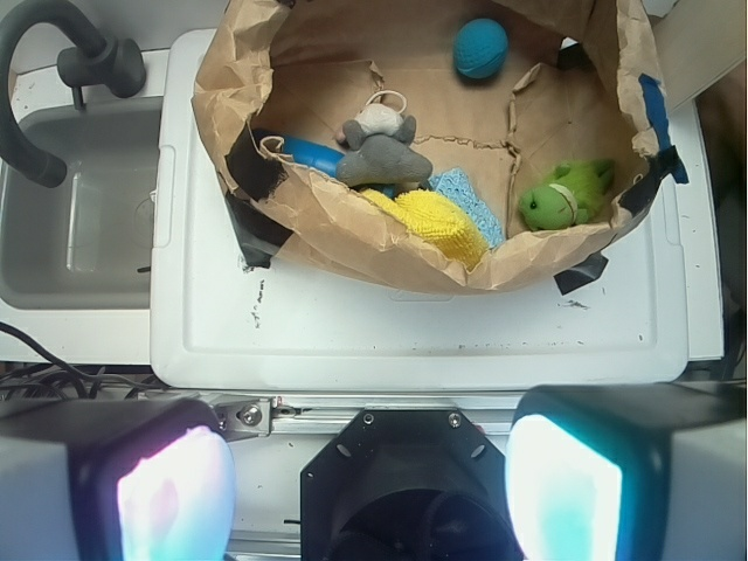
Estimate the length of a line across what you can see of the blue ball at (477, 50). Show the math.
Actual span: about 3.9 cm
Edge pixels: (452, 50), (507, 50)
Span in the image = 507 - 452 = 55 px
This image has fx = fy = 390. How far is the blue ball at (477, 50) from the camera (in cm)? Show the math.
Distance from the camera = focal length * actual span / span in the image = 390 * 3.9 / 55 = 27.7 cm
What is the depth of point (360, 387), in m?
0.277
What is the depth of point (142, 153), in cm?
36.1
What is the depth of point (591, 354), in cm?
27.3
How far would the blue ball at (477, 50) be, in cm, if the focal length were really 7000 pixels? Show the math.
Distance from the camera = focal length * actual span / span in the image = 7000 * 3.9 / 55 = 496.4 cm
